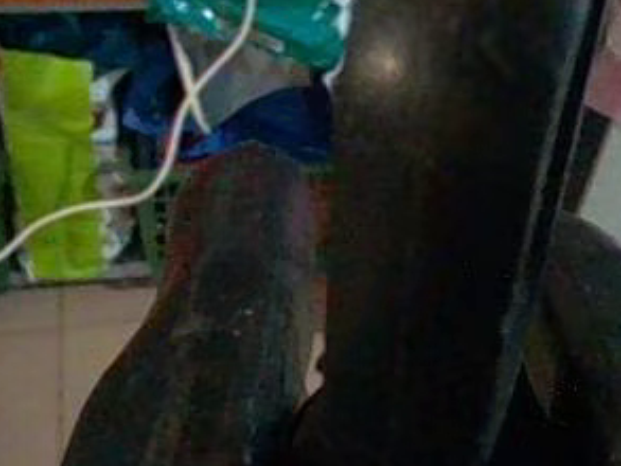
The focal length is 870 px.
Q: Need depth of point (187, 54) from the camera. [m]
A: 0.855 m
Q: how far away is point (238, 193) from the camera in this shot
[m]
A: 0.083 m
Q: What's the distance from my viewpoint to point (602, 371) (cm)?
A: 6.5 cm
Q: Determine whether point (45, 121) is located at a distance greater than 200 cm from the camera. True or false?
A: False
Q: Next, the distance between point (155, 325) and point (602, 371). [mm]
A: 34 mm
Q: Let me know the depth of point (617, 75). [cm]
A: 68.3 cm
